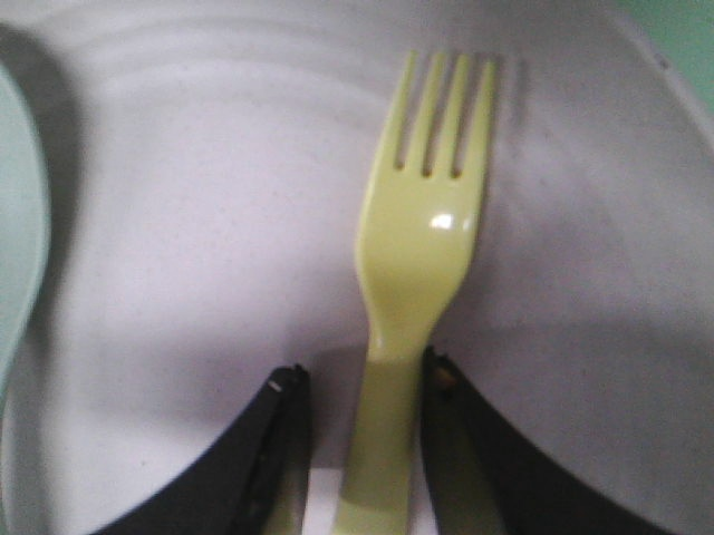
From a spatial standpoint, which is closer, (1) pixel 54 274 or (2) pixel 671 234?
(2) pixel 671 234

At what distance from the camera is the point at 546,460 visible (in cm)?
7.6

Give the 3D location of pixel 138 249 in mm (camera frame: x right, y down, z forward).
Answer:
(-49, -1, 127)

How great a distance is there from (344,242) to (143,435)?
2.67 inches

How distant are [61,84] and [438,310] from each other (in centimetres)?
9.8

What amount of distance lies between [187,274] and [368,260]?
4.2 centimetres

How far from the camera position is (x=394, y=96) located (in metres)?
0.120

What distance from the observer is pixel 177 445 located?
13.4 centimetres

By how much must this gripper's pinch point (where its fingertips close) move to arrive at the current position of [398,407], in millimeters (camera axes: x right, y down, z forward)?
(7, 2, 5)

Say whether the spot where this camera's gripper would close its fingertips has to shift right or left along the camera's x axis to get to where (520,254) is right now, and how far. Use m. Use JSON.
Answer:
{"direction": "right", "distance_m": 0.034}

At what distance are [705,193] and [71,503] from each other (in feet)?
0.507

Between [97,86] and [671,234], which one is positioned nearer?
[671,234]

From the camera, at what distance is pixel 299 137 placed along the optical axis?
0.405ft

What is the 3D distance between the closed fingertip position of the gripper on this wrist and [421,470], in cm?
2.0

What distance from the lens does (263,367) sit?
0.418 ft

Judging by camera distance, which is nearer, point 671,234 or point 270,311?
point 671,234

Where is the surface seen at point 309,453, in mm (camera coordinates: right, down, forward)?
(-9, 40, 111)

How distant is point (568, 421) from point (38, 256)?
122 mm

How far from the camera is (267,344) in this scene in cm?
12.7

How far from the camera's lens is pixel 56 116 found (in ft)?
0.411

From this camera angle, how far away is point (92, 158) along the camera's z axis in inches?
4.97

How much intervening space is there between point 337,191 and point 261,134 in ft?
0.071

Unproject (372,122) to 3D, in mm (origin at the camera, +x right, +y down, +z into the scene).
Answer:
(4, -29, 122)

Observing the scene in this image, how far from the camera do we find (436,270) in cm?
12.0

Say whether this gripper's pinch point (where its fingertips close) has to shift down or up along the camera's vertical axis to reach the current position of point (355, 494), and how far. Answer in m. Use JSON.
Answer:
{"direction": "down", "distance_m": 0.022}
